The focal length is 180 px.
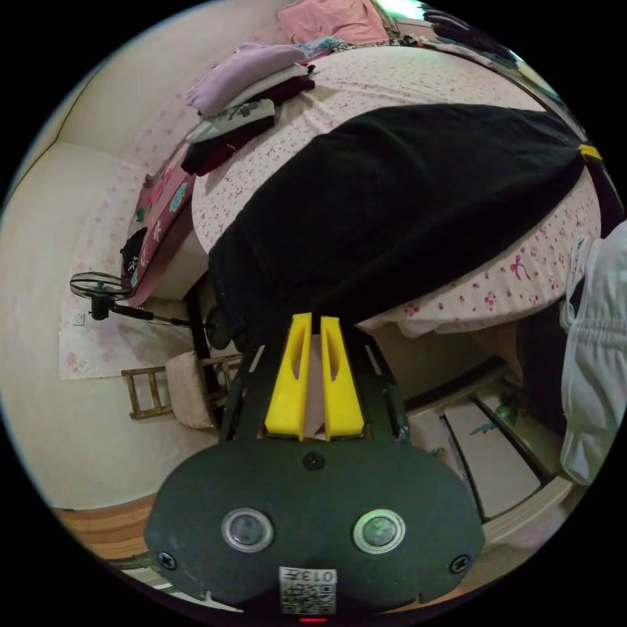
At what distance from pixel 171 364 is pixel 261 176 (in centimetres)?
130.4

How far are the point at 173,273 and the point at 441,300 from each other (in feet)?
5.211

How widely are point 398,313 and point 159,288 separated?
1691mm

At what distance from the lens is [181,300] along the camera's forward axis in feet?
4.936

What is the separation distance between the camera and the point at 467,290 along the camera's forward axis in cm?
16.3

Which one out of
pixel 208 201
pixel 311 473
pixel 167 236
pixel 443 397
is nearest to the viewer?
pixel 311 473

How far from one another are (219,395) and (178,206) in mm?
1436

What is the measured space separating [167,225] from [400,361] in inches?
58.22

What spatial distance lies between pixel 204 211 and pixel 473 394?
100.8cm

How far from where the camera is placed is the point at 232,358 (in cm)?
126.7

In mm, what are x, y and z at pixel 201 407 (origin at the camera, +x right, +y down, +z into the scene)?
(-720, 553, 935)

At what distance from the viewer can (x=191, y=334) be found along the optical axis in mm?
1572

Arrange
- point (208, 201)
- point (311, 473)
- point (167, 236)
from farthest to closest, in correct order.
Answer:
point (167, 236) > point (208, 201) > point (311, 473)

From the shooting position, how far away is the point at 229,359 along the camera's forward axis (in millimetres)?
1240

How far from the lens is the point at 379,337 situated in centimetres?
87.4

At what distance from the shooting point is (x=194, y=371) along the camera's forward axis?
0.950m

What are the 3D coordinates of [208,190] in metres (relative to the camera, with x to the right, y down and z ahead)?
(-0.326, -0.384, 0.412)

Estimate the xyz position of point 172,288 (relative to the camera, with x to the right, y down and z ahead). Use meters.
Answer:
(-1.227, -0.258, 1.260)

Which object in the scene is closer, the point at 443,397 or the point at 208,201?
the point at 208,201

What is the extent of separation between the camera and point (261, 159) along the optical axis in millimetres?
325

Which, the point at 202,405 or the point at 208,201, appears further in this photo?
the point at 202,405

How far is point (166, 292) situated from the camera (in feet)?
4.134
